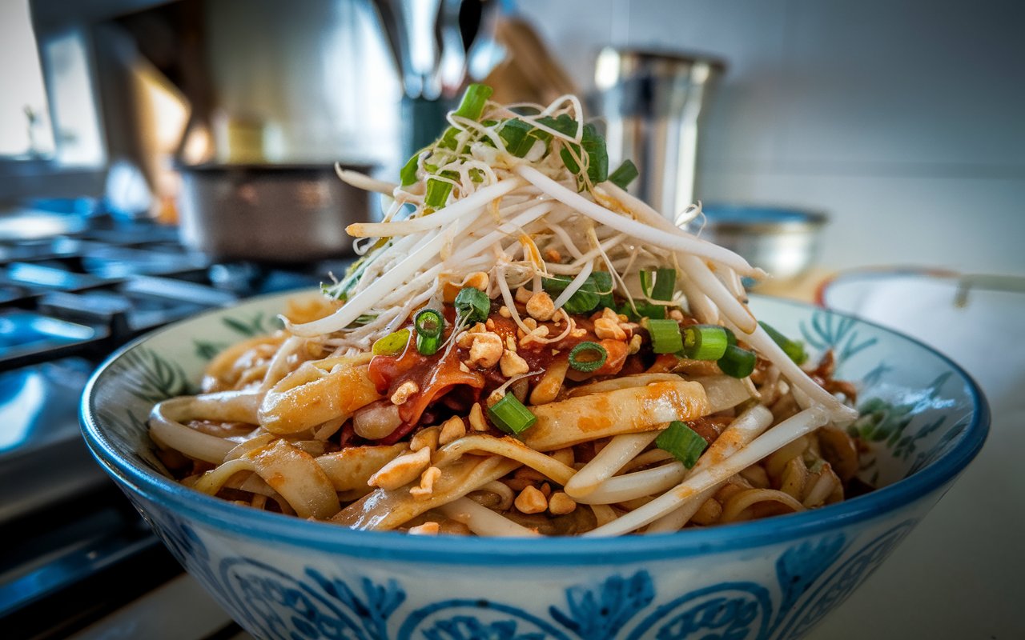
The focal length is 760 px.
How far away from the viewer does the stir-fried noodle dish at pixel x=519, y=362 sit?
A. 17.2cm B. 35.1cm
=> A
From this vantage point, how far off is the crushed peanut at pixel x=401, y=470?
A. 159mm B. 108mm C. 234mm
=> A
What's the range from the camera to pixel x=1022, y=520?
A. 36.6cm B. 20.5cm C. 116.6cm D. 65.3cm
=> B
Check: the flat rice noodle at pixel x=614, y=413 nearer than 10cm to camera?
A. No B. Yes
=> A
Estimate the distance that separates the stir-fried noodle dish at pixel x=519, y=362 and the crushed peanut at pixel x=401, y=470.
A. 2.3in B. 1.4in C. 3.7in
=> B
